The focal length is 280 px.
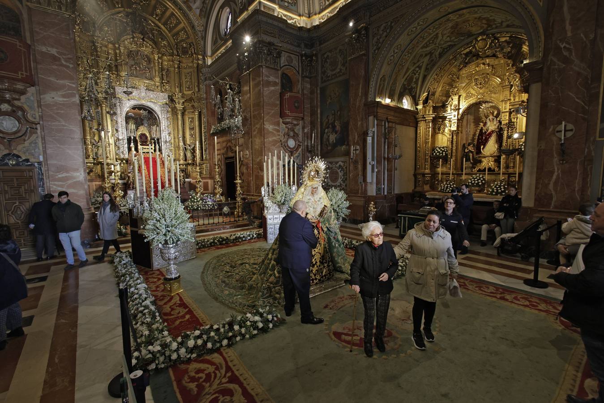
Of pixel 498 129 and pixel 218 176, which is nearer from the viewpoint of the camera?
pixel 498 129

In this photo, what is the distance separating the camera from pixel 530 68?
710 cm

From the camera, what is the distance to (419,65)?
11914 millimetres

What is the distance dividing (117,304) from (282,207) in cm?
546

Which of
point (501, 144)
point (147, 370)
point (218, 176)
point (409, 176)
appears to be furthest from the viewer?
point (218, 176)

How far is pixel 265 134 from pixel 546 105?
9.64m

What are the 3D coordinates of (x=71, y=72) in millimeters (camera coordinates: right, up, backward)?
(-6753, 3783, -8164)

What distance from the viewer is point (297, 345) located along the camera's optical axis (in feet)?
11.6

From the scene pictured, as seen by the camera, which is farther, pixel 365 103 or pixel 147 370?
pixel 365 103

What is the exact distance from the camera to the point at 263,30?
12180 mm

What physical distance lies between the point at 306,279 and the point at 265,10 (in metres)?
12.6

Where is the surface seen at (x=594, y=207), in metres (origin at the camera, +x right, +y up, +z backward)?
(5.15, -0.10, -4.91)

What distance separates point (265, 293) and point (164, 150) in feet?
48.2

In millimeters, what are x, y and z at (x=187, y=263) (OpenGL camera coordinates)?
(-2904, -1571, -7062)

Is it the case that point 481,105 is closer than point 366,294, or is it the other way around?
point 366,294

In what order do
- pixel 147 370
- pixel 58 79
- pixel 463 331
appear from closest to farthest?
pixel 147 370 → pixel 463 331 → pixel 58 79

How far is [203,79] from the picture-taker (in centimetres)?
1761

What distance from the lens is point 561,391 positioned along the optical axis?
2.75 meters

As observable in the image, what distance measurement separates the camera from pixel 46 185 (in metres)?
7.90

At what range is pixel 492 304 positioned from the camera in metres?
4.61

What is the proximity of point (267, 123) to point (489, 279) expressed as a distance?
1020 centimetres

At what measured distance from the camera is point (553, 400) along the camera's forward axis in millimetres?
2645

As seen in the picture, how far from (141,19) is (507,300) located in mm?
21325
